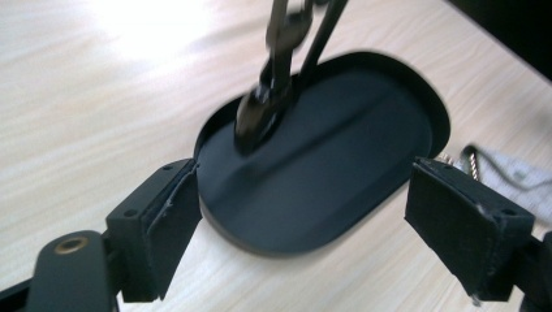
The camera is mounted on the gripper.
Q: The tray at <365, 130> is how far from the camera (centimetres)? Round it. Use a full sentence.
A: Measured from the camera, the tray at <365, 130> is 31 centimetres away.
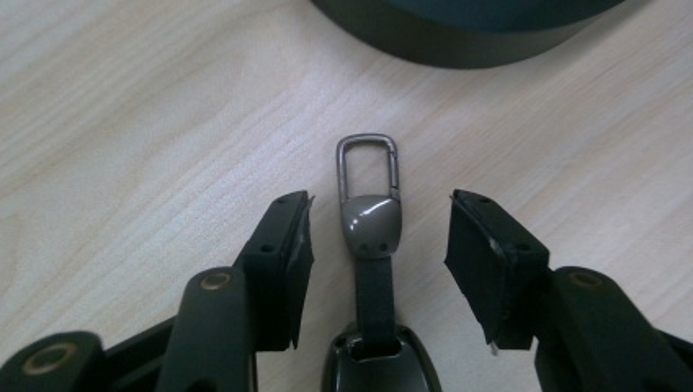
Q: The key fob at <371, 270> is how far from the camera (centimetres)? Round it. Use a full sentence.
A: Measured from the camera, the key fob at <371, 270> is 12 centimetres away.
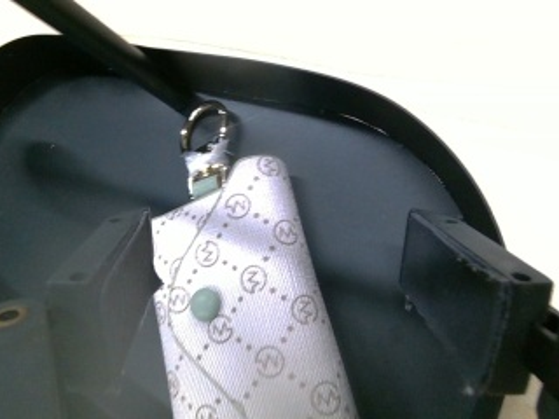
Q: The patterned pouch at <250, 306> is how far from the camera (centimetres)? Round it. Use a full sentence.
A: Measured from the camera, the patterned pouch at <250, 306> is 12 centimetres away.
